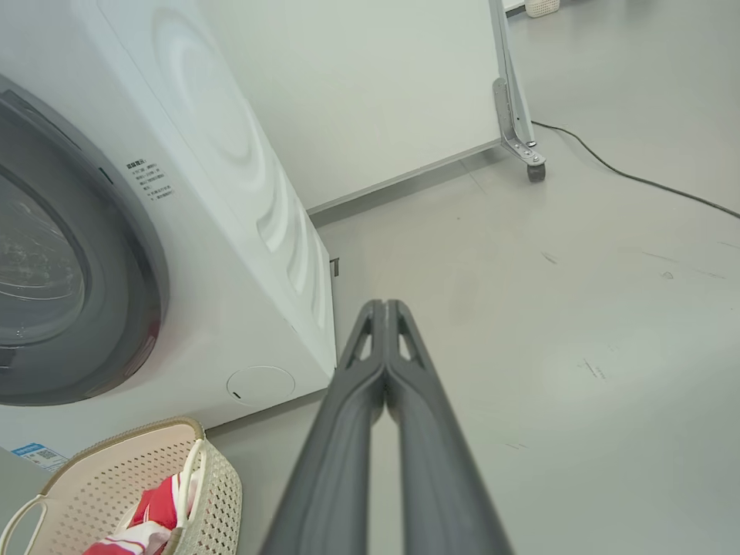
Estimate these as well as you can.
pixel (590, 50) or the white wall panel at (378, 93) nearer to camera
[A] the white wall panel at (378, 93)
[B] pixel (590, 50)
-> [A]
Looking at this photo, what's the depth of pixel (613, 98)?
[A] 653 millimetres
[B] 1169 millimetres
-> [B]
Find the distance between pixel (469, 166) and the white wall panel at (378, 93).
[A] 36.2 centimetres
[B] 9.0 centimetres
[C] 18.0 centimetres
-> [A]
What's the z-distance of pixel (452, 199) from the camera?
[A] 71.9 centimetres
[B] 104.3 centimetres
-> [B]
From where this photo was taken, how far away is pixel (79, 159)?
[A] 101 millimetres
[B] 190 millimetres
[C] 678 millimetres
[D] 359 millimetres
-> [D]
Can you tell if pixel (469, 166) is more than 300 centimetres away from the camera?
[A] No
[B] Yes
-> [A]
